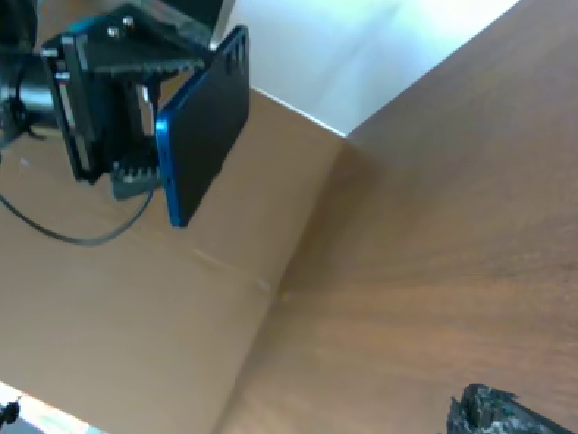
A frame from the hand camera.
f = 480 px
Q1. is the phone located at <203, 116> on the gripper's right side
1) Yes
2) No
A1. 2

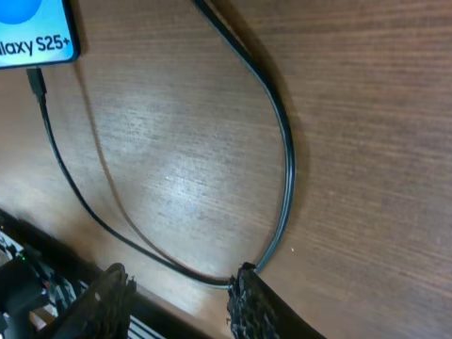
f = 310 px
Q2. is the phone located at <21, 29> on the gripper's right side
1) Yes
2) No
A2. 2

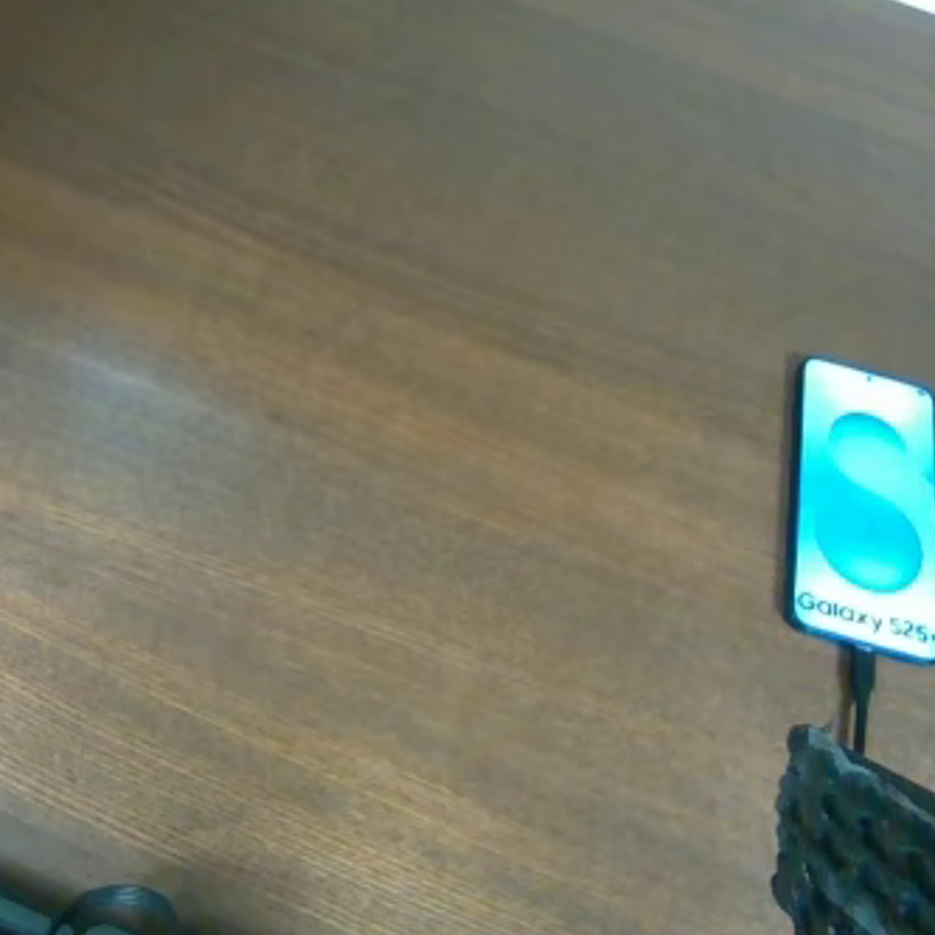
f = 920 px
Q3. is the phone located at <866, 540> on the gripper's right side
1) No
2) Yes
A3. 2

